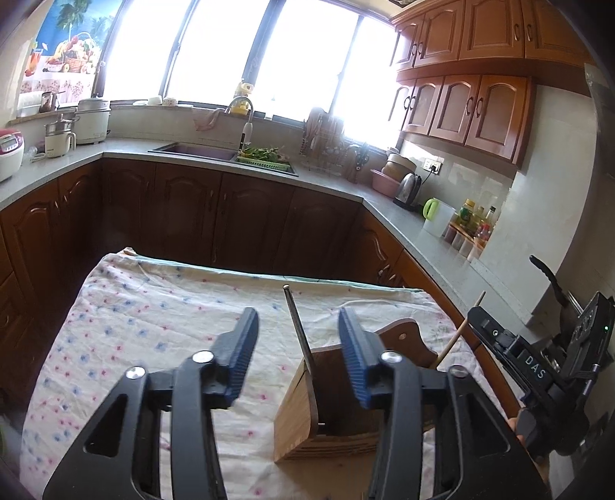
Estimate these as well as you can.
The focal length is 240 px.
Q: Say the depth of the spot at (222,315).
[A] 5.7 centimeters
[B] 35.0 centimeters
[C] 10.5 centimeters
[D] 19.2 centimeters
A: [B]
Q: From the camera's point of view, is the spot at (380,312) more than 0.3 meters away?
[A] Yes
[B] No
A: [A]
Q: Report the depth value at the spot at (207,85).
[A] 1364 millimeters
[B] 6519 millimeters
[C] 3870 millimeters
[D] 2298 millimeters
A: [A]
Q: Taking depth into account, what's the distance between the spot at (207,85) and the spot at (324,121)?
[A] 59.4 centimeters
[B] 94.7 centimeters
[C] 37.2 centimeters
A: [B]
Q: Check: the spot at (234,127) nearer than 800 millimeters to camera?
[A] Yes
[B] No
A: [B]
